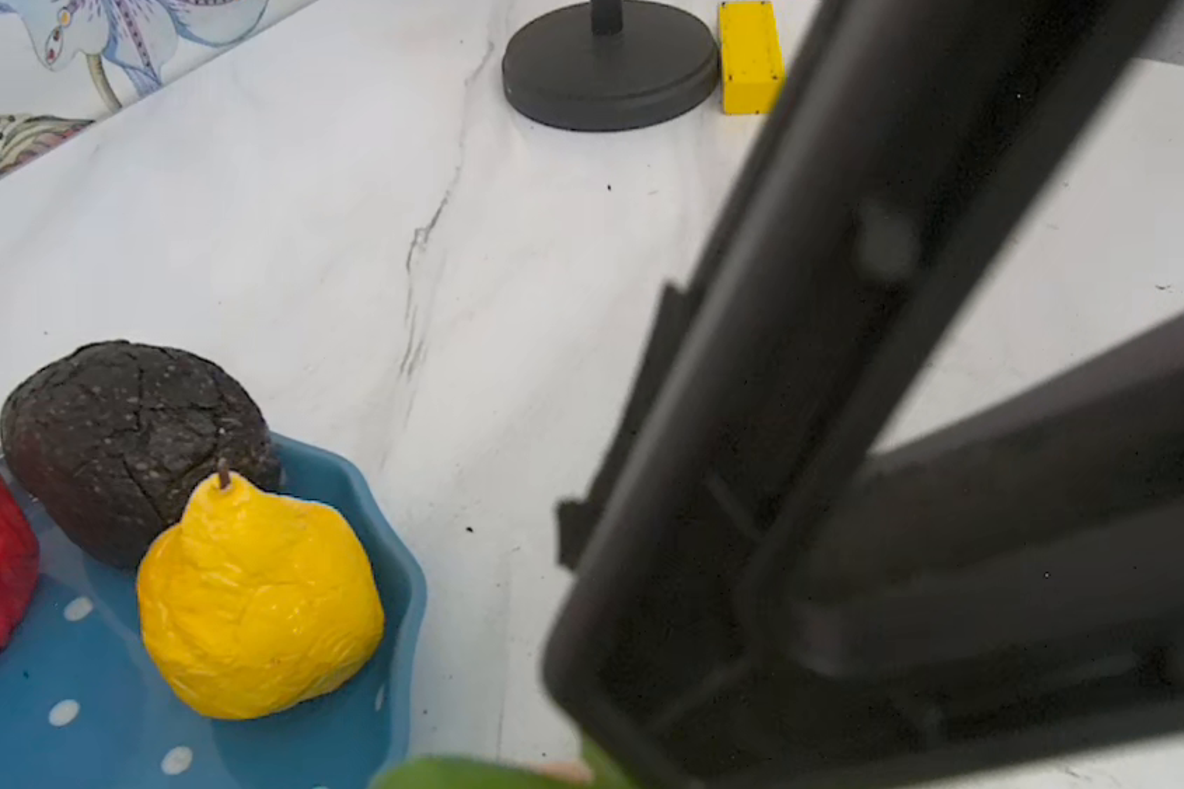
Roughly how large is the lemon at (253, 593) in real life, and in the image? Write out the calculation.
Real span ≈ 5.2 cm
Edges: (208, 478), (296, 703)
Apparent span = √((296 − 208)² + (703 − 478)²) = 242 px
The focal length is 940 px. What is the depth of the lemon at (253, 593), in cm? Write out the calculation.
Depth = focal length × real span / apparent span = 940 × 5.2 / 242 = 20.2 cm
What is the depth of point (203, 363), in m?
0.26
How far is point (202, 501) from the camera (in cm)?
21.0
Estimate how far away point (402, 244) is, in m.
0.40
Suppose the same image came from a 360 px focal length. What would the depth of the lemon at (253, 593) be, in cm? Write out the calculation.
Depth = focal length × real span / apparent span = 360 × 5.2 / 242 = 7.7 cm
